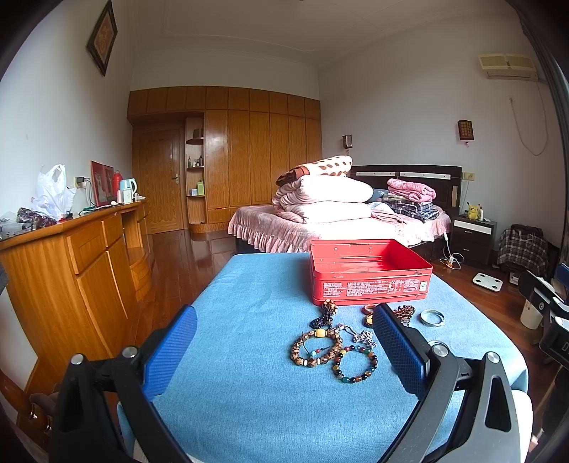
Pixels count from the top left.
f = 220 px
- closest between point (x=280, y=217) and the blue-covered table at (x=248, y=391): the blue-covered table at (x=248, y=391)
- straight-line distance point (x=280, y=217) to the blue-covered table at (x=248, y=391): 1.46 m
- closer one (point (x=311, y=84), point (x=188, y=131)): point (x=188, y=131)
- point (x=259, y=89) observed depth: 3.19 m
- point (x=456, y=136) camera distance: 1.75 m
- point (x=370, y=101) distance to camera: 2.75 m
- distance from camera to point (x=265, y=122): 3.42 m
- point (x=265, y=122) ↔ point (x=370, y=101) distance: 1.82 m
